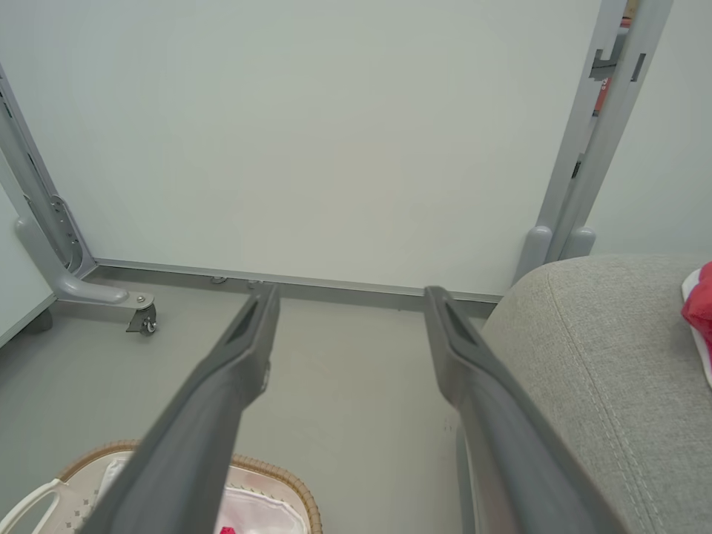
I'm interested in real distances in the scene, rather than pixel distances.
What distance is there between the spot at pixel 199,322 and the spot at pixel 375,446? -> About 45.0 cm
Which of the seat seen at 606,356 and the spot at pixel 21,363 is the camera farther from? -> The spot at pixel 21,363
Can you tell how far the spot at pixel 375,446 is from the camera? -> About 55.6 cm
What's the distance to the spot at pixel 475,190 from the camera position? -> About 61.9 cm
